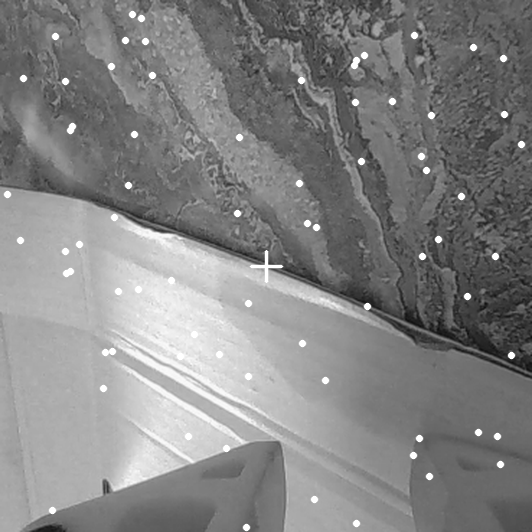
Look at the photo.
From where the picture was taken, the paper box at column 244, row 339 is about 11.6 centimeters away.
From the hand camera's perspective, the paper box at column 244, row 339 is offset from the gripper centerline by 0.6 centimeters up.
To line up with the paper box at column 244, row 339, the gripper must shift left.
